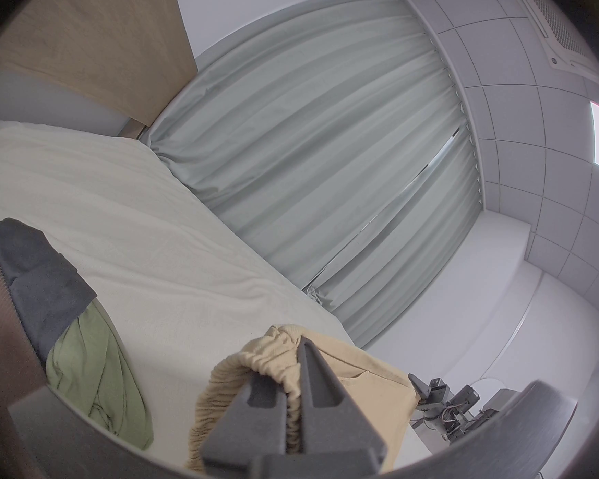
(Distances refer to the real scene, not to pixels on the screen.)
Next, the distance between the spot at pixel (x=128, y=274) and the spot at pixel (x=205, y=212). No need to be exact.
Best guess: 67 centimeters.
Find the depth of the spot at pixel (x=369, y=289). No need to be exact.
Close to 158 centimeters.
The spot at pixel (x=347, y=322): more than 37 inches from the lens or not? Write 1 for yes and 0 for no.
1
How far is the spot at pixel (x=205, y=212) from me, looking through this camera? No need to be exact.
That's 81 centimeters.
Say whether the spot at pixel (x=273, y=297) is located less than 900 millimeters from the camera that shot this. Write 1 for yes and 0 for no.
1
